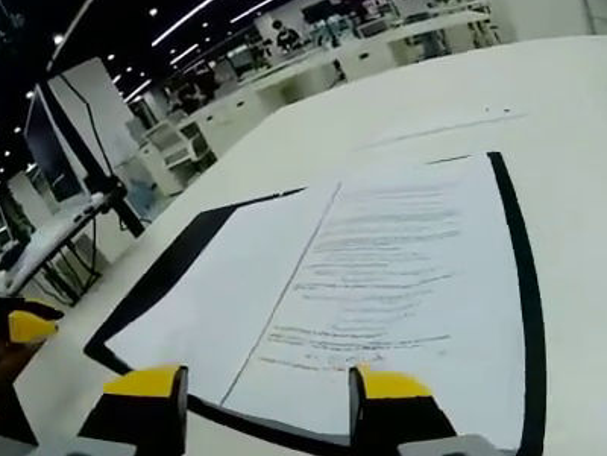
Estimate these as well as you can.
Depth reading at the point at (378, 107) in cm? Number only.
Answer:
64.8
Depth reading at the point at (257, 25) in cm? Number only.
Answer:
500.4
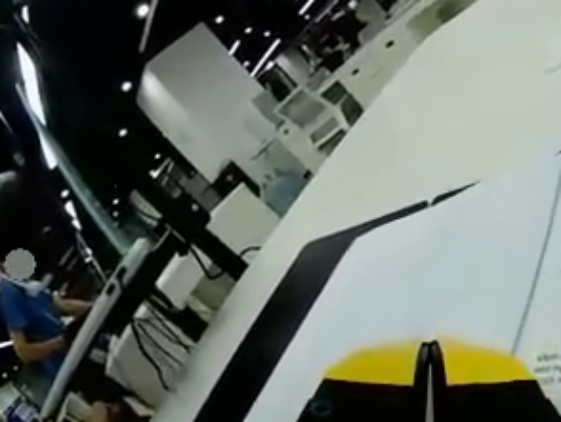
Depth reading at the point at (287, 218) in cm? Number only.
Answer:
60.9
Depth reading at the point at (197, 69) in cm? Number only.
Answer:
459.0
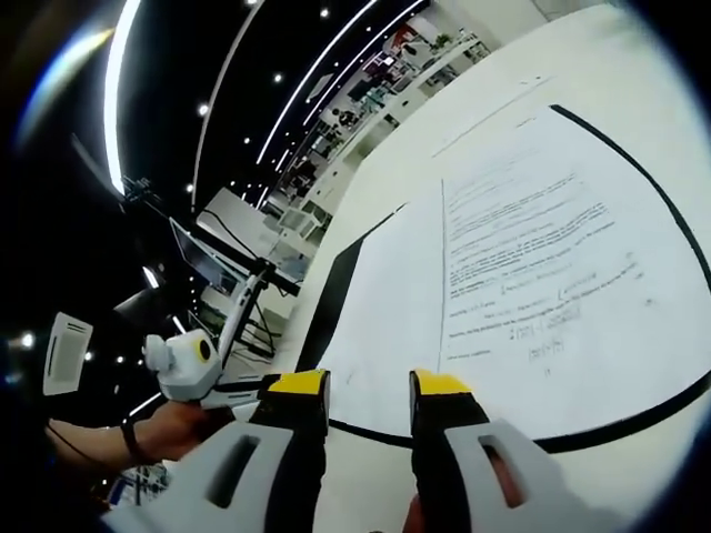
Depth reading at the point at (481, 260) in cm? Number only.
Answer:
16.6
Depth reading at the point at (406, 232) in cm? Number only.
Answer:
29.7
